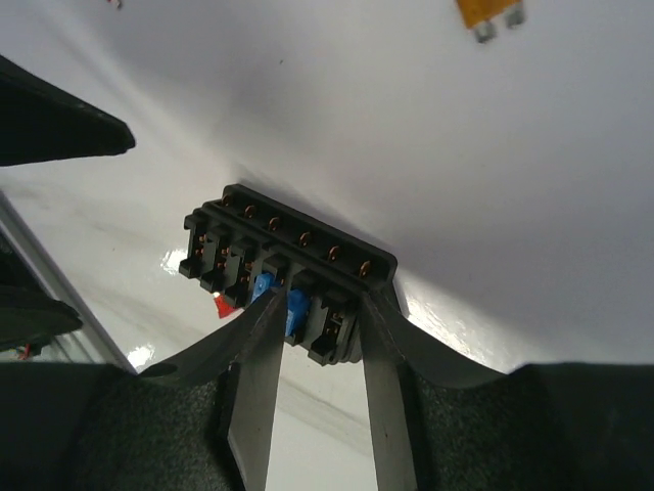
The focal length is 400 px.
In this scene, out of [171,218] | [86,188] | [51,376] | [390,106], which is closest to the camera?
[51,376]

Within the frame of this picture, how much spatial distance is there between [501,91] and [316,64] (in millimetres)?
75

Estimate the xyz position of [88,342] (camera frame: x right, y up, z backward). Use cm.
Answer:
(-20.0, -7.8, -32.9)

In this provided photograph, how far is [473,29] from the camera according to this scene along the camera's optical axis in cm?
13.3

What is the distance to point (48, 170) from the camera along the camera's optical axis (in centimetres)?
30.9

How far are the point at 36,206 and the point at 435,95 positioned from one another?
0.343m

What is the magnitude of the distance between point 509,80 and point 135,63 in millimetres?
203

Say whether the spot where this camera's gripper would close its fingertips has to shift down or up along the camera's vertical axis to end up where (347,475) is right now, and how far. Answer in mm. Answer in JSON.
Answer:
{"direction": "down", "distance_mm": 98}

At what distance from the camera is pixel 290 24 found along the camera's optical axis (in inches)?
6.66

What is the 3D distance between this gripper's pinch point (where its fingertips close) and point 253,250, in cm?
3.8

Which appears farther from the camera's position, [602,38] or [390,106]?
[390,106]

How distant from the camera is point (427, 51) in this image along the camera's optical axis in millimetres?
142

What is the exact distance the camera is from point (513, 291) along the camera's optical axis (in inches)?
5.63

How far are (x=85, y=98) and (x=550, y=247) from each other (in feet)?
0.938

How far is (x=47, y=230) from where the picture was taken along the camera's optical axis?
331 mm

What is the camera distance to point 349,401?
0.193 meters

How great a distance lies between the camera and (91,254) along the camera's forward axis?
0.297 meters

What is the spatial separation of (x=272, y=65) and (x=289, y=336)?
0.387 feet

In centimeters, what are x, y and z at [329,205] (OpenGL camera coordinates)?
(0.0, 1.9, -17.7)

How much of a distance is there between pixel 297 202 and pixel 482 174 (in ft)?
0.269

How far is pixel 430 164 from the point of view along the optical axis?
0.491ft

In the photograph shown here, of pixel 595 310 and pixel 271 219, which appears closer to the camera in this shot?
pixel 595 310

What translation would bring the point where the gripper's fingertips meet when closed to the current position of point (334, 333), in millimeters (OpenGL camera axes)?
(8, -16, -8)

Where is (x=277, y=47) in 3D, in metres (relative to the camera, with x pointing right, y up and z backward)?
(-0.023, 0.088, -0.175)

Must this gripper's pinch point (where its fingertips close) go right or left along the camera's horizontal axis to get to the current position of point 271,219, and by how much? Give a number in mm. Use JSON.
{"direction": "left", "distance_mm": 21}

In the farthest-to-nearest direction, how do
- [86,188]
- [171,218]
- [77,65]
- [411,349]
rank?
[86,188] → [77,65] → [171,218] → [411,349]

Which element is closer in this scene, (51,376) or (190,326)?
(51,376)
